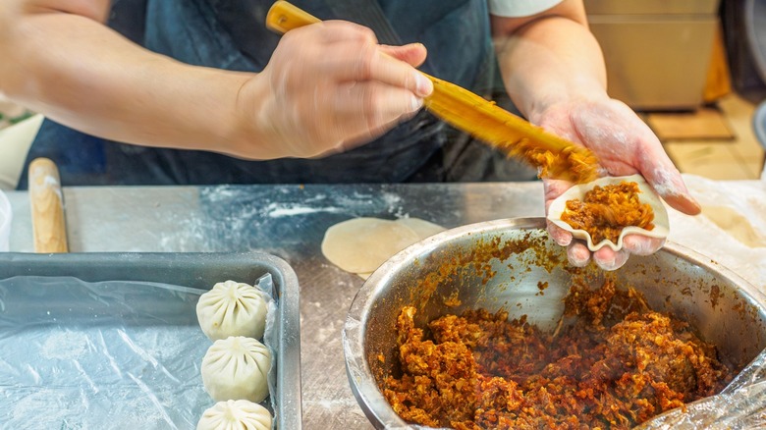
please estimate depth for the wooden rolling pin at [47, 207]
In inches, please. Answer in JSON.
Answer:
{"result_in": 40.0}
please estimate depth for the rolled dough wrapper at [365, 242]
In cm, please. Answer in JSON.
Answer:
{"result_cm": 104.7}
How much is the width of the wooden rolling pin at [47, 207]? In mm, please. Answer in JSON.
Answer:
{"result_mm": 31}
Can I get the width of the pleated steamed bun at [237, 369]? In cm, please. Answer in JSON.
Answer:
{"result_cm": 5.2}
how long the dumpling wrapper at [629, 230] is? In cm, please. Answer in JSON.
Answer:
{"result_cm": 10.1}
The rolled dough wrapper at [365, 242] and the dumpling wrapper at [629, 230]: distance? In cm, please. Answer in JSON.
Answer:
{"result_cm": 29.8}
